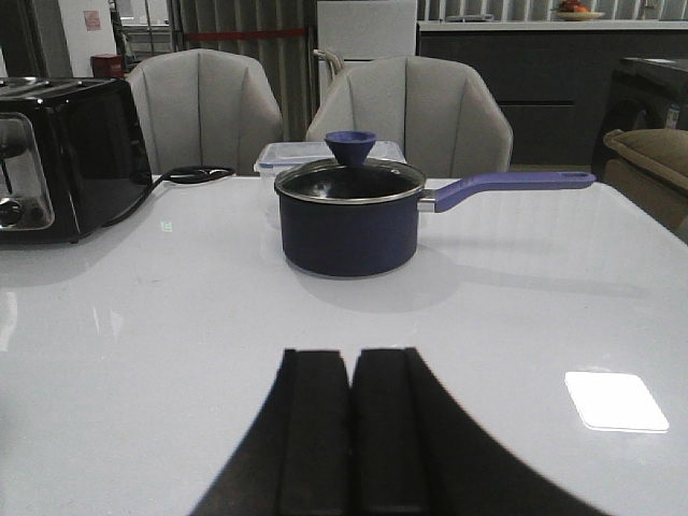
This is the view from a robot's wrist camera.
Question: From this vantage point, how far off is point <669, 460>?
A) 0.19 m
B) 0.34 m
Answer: B)

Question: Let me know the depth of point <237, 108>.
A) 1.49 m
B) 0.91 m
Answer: A)

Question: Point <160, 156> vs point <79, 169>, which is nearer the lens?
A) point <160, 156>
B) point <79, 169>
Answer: B)

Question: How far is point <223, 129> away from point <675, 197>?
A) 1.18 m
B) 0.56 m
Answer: A)

